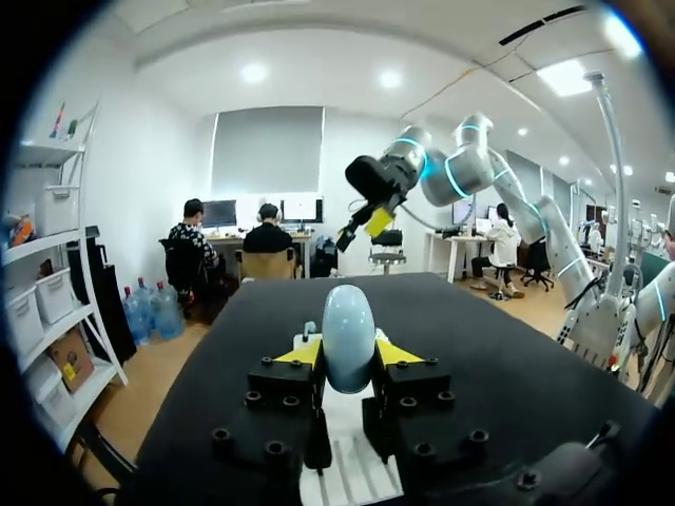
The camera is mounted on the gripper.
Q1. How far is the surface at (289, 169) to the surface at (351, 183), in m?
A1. Around 2.60 metres.

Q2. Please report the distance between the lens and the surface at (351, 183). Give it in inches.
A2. The surface at (351, 183) sits about 16 inches away.

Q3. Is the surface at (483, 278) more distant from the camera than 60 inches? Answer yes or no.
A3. Yes

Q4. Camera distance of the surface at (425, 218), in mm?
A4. I'd estimate 2926 millimetres.

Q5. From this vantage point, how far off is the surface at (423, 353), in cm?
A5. 32 centimetres from the camera.

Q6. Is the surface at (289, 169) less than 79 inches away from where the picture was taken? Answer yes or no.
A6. No

